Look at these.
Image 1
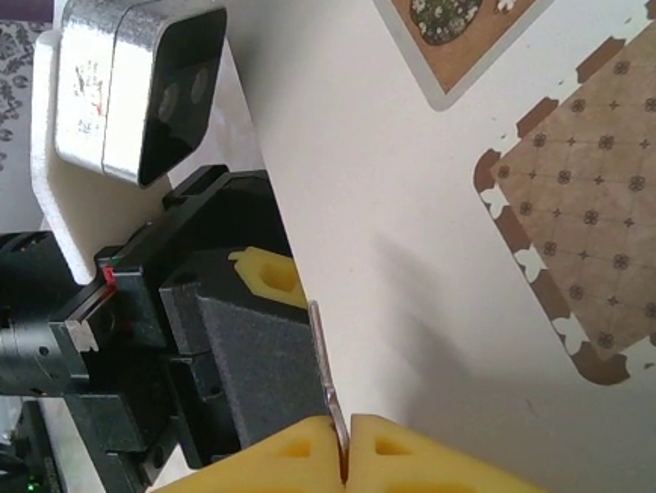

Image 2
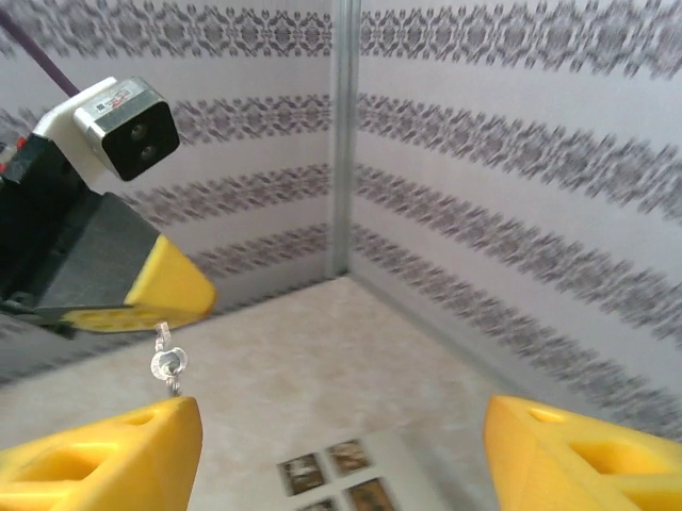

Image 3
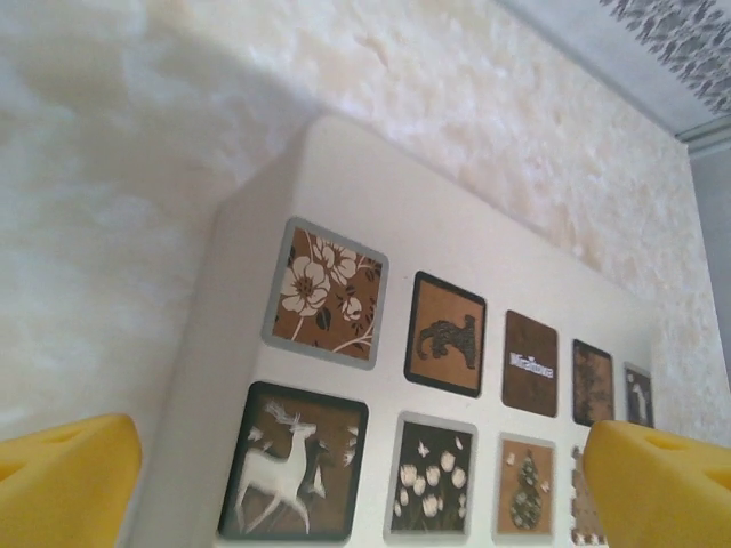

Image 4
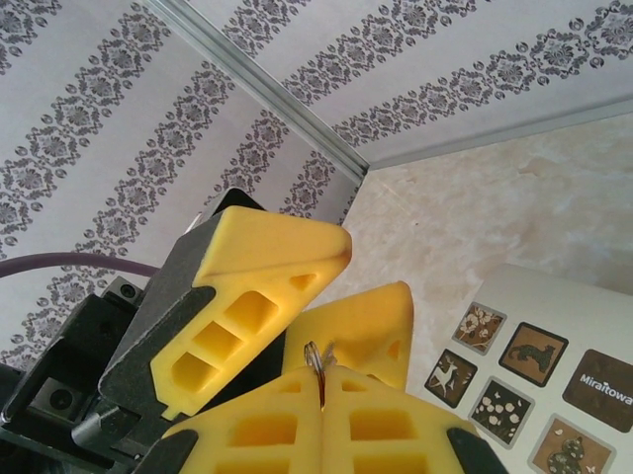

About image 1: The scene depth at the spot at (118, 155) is 13.7 cm.
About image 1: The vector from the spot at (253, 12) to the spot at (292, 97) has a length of 3.8 cm.
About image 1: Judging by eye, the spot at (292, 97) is 14.1 cm from the camera.
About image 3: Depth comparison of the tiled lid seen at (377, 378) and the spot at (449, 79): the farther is the spot at (449, 79).
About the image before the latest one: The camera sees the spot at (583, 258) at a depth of 40.9 cm.
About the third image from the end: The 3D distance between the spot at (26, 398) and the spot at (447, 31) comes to 80.9 cm.
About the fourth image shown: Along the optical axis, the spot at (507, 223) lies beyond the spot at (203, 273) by 37.8 cm.
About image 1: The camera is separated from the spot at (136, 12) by 12.7 cm.
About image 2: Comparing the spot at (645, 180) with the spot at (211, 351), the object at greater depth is the spot at (211, 351).
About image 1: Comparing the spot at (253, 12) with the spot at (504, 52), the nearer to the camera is the spot at (504, 52).
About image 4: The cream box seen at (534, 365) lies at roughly 27.8 cm from the camera.
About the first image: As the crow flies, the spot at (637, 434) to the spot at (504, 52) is 5.9 cm.
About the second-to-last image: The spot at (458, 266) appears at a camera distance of 17.3 cm.
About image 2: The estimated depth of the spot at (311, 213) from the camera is 89.8 cm.
